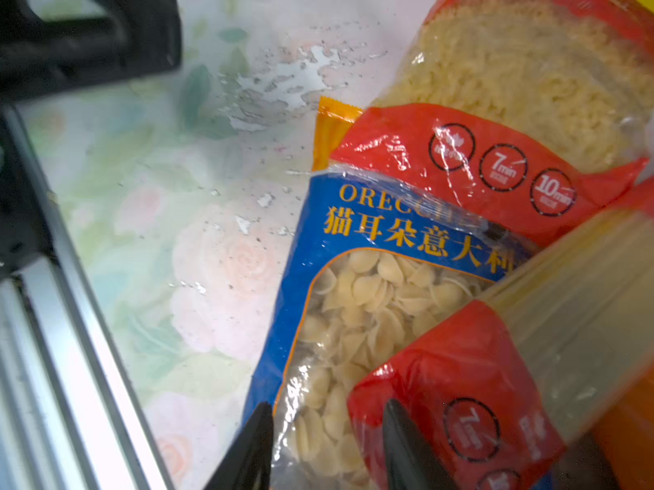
<question>Determine the displacement, expressed in the gripper frame, that brings the fingertips to the blue orecchiette bag near (352, 297). [centimeters] Round it. Count left and up and forward as positive.</question>
<answer>[-2, 1, 5]</answer>
